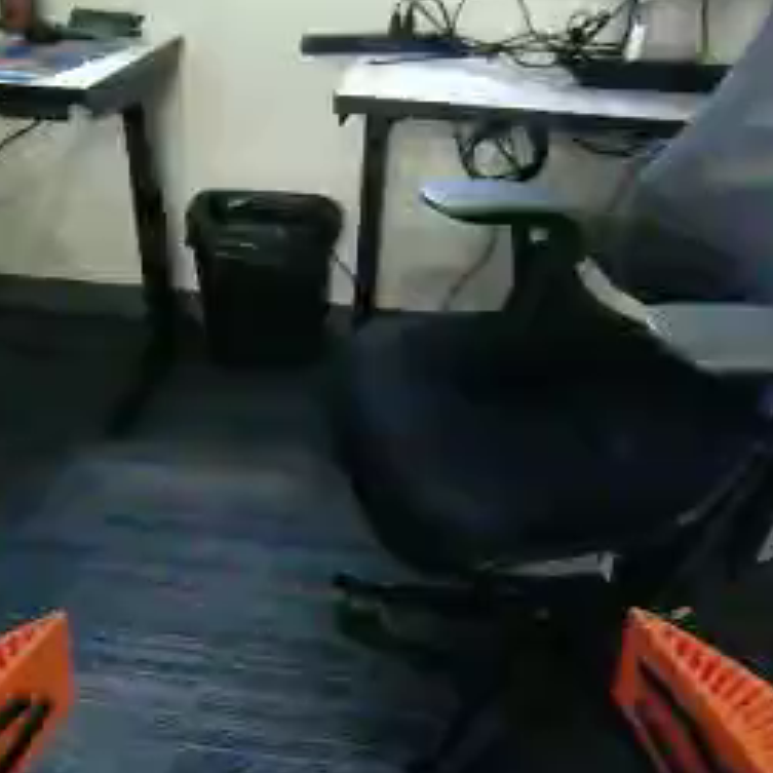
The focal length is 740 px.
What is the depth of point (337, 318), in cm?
208.0
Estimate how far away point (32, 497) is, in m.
1.557
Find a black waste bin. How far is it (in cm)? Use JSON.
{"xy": [263, 275], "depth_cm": 183.8}
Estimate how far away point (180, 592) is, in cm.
136.1
